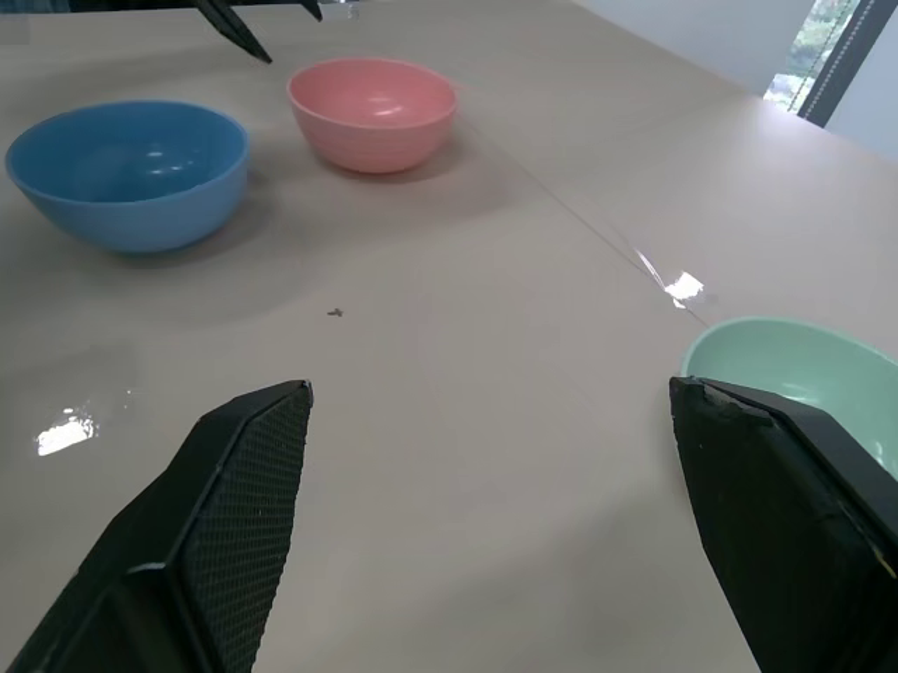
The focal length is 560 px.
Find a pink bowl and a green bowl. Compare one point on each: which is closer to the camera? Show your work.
Pink bowl: at (372, 112), depth: about 48.2 cm
Green bowl: at (792, 386), depth: about 29.3 cm
Depths: 29.3 < 48.2
Closer: green bowl
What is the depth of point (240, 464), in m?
0.070
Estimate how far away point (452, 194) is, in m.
0.441
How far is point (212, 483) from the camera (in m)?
0.065
